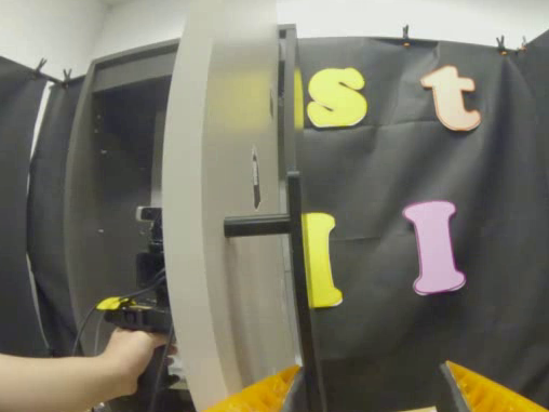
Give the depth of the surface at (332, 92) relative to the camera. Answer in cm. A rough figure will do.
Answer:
113 cm
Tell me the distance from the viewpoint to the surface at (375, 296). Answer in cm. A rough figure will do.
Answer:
92 cm
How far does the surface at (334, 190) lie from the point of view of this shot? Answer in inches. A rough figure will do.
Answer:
40 in
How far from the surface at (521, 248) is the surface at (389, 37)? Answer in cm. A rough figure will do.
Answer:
102 cm
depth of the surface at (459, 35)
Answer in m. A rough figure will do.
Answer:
1.13 m
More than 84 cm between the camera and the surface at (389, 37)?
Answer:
Yes
